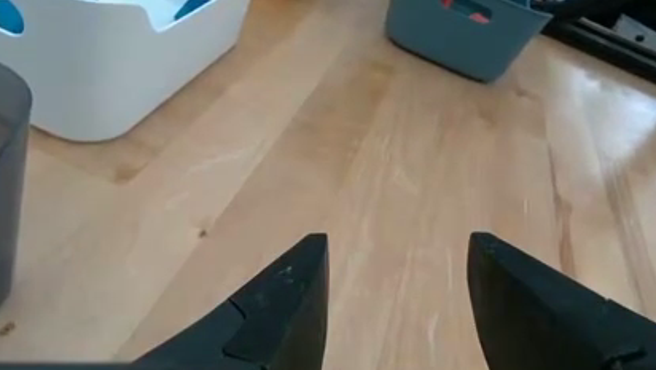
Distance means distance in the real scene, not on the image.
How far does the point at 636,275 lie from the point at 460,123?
16.1 centimetres

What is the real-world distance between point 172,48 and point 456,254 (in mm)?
188

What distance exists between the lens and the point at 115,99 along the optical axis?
0.815 feet

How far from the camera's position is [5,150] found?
5.77 inches

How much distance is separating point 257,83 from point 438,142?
134 mm

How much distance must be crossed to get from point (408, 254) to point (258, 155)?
0.329 ft

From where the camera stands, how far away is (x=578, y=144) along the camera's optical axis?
17.26 inches

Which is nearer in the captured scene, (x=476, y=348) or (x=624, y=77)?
(x=476, y=348)

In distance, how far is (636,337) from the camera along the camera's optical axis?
0.062 metres

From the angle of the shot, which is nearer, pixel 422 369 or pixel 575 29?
pixel 422 369

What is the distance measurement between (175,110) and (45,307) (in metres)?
0.142

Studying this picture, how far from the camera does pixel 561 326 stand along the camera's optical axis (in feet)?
0.221

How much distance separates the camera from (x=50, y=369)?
3.7cm

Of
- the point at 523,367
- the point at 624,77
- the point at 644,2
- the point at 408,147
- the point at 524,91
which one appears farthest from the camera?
the point at 644,2

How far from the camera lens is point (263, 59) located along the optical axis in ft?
1.245

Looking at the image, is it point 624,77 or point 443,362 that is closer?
point 443,362

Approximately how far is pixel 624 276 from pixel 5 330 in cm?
32.5

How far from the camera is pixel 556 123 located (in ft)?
1.497

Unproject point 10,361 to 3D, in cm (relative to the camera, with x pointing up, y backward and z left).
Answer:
(-5.8, -17.5, 10.5)

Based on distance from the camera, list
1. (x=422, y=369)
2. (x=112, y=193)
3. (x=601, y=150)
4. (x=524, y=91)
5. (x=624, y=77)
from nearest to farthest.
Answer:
(x=422, y=369), (x=112, y=193), (x=601, y=150), (x=524, y=91), (x=624, y=77)

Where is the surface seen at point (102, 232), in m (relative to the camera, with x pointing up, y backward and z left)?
(-0.020, -0.224, 0.096)

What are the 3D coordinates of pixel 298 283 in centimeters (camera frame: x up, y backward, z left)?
(-1.5, -8.1, 0.4)

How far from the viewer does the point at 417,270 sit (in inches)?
10.41
